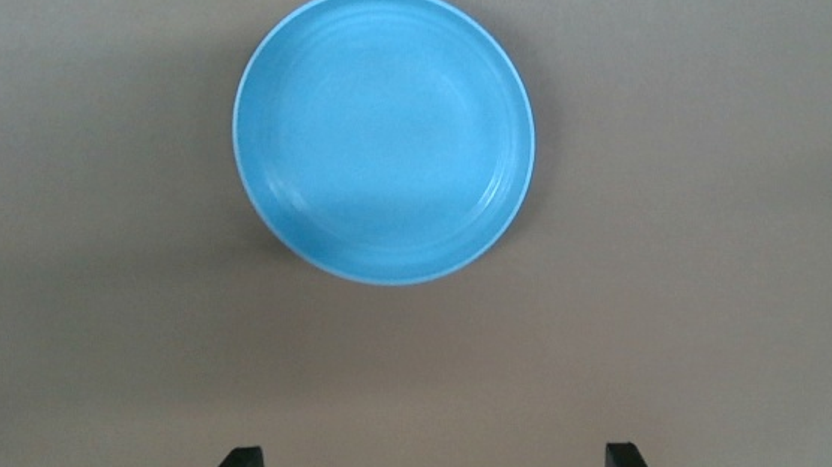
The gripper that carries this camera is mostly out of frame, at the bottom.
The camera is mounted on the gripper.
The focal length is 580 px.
Question: To point directly at the blue plate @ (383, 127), which way does the arm need to shift in the wrist camera view, upward or downward?
Answer: up

Question: Do I correct left or right to get aligned with the blue plate?
Answer: left

